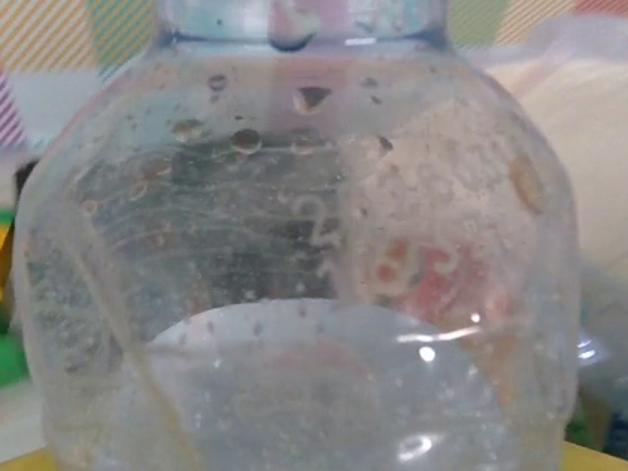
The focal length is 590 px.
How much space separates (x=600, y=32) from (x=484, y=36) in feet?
1.334

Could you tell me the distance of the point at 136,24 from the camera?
549 millimetres

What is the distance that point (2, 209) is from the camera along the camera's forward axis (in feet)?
1.679

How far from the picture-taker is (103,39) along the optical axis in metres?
0.553

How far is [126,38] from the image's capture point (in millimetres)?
558

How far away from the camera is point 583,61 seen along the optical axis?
0.935ft

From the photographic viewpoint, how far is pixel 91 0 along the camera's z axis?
52.0 cm

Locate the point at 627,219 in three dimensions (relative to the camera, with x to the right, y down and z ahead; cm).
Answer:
(18.8, -0.9, 35.5)

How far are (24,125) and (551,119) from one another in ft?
1.719

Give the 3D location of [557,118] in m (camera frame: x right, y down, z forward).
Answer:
(0.127, -0.061, 0.309)

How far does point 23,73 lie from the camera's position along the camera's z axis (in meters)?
0.558

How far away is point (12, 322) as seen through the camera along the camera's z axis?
47.8 cm

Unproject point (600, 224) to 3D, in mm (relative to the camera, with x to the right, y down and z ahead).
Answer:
(177, -7, 365)

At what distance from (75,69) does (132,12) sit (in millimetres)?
85

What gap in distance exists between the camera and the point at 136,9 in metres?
0.537
